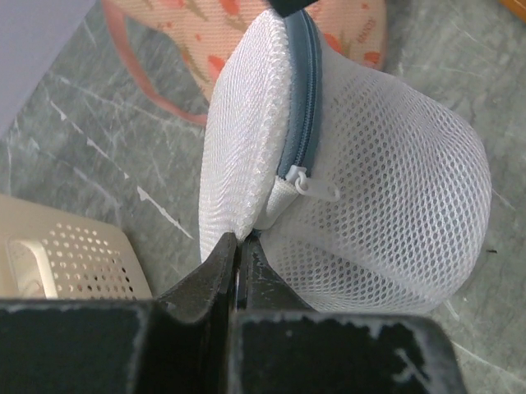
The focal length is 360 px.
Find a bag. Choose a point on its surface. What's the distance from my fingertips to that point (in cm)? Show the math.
Where the fingertips would meet: pixel (243, 241), depth: about 14.9 cm
Bag: pixel (344, 170), depth: about 14.3 cm
Forward = object depth - fingertip depth = 14.3 - 14.9 = -0.6 cm
Right of the fingertips: about 4.1 cm
Down from the fingertips: about -2.9 cm
Total distance = sqrt(forward^2 + right^2 + down^2) = sqrt((-0.6)^2 + 4.1^2 + (-2.9)^2) = 5.1 cm
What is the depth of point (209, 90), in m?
0.347
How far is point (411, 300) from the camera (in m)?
0.187
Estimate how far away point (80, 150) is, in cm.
46.1
